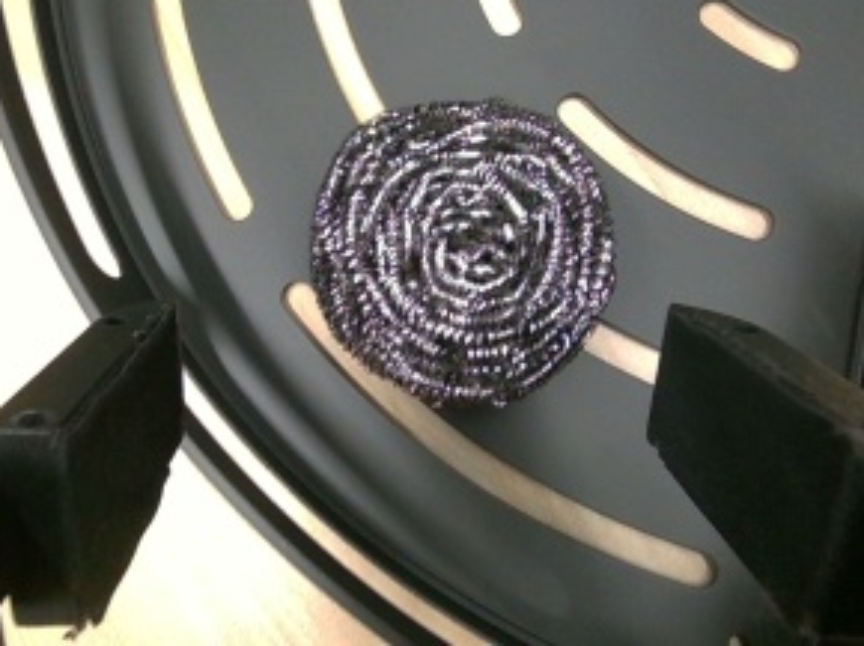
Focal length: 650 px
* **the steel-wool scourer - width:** 5.9 centimeters
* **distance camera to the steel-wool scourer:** 12.0 centimeters
